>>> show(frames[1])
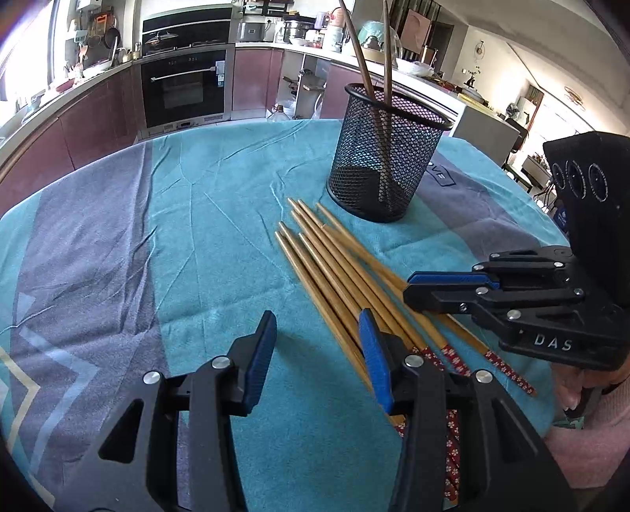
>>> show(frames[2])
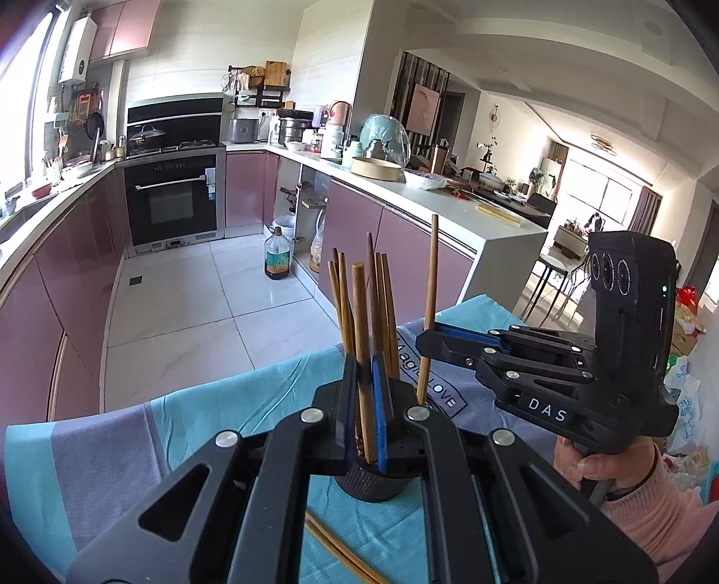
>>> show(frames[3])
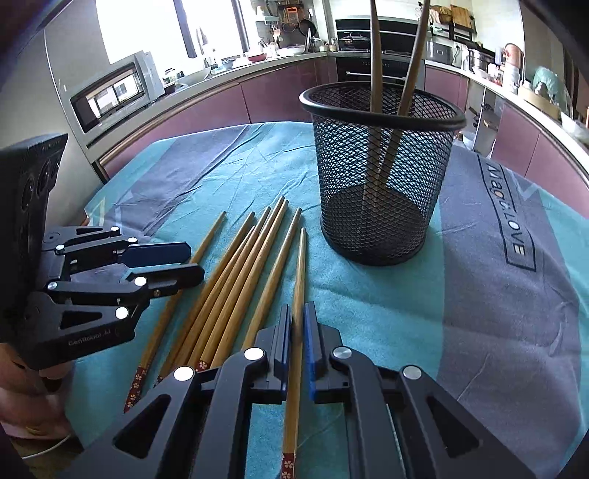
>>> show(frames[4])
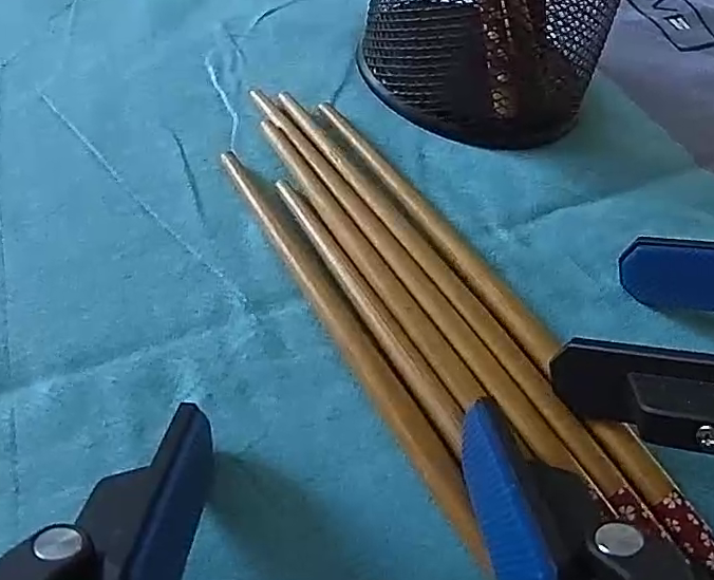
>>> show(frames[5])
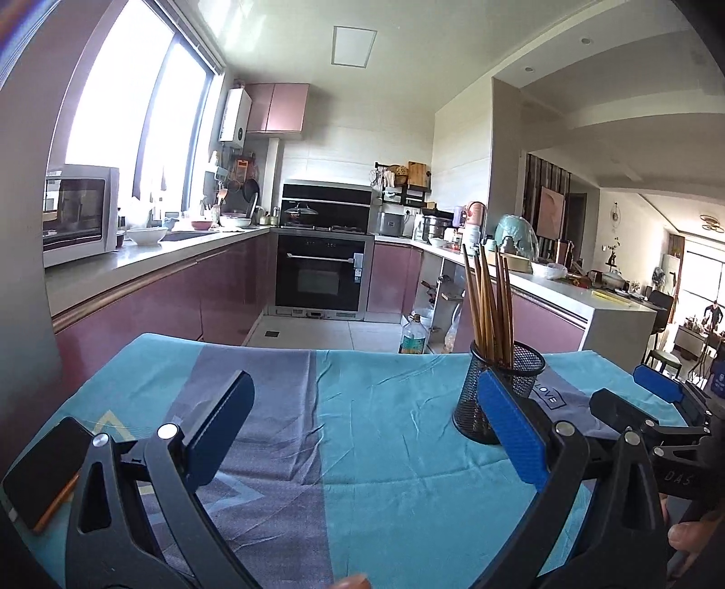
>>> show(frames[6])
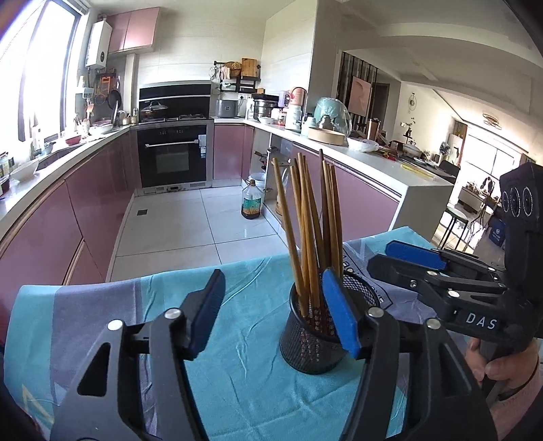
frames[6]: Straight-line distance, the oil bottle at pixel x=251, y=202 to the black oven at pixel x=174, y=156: 104.7cm.
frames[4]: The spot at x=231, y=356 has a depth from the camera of 14.1cm.
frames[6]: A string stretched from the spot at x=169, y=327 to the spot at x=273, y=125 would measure 181.3cm.
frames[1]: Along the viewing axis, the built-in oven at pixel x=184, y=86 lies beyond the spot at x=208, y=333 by 138.2cm.
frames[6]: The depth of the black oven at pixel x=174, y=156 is 204.3cm.
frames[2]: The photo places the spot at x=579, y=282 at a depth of 313.8cm.
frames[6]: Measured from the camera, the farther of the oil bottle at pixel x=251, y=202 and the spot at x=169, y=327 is the oil bottle at pixel x=251, y=202.
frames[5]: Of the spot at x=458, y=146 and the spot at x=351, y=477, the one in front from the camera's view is the spot at x=351, y=477.
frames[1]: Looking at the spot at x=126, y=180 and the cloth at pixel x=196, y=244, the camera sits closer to the cloth at pixel x=196, y=244.
